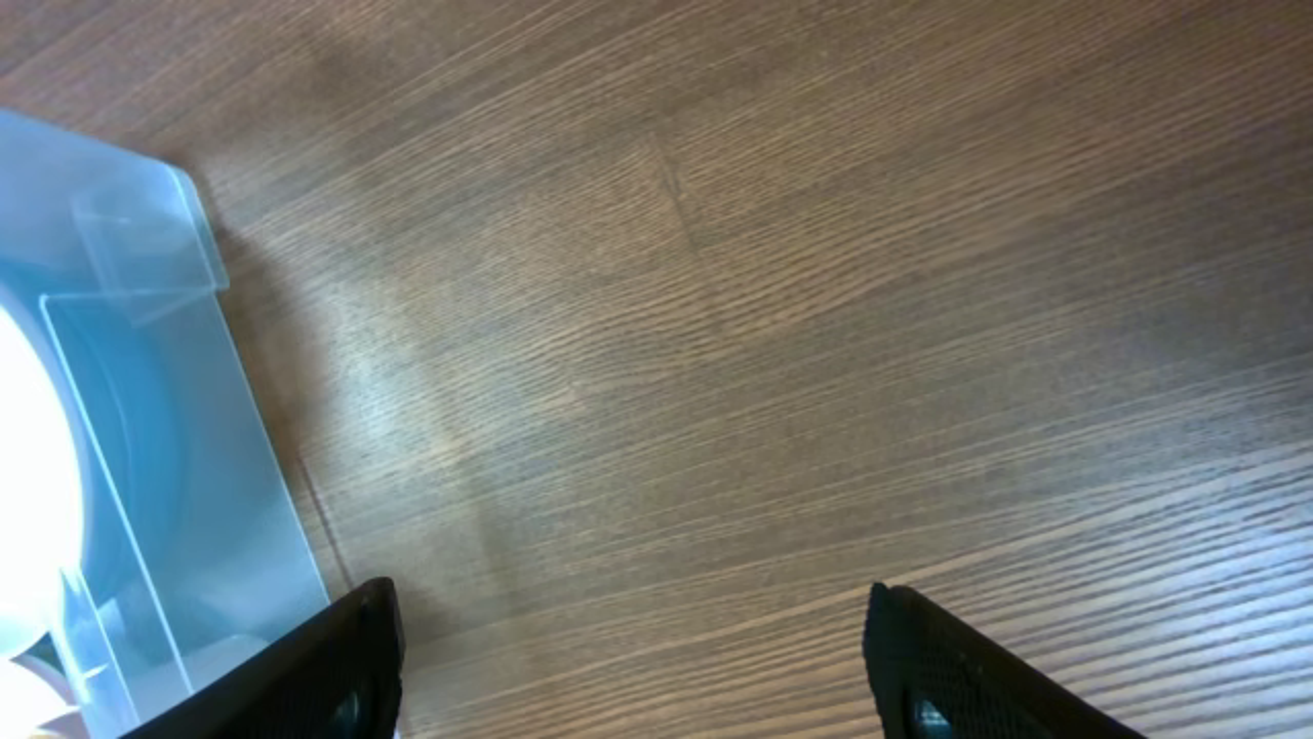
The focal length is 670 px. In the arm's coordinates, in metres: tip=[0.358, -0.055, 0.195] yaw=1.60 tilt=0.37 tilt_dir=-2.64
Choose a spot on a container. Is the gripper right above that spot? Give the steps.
Container: pixel (171, 575)
Where the gripper would land: (733, 400)
Offset right in the image ≈ -0.204 m
Offset up in the image ≈ -0.060 m
Image right, in the arm's axes = (cos(yaw), sin(yaw)) = (cos(1.60), sin(1.60)) = (-0.029, 1.000)
Image up, in the arm's axes = (-sin(yaw), cos(yaw)) = (-1.000, -0.029)
Move = offset right * image right + offset up * image up = -0.204 * (-0.029, 1.000) + (-0.060) * (-1.000, -0.029) = (0.066, -0.202) m
New position = tip + move = (0.358, -0.055) + (0.066, -0.202) = (0.424, -0.257) m
Distance to move = sqrt(0.066^2 + (-0.202)^2) = 0.213 m
Lined up (within 0.02 m)? 0.213 >= 0.02, so no
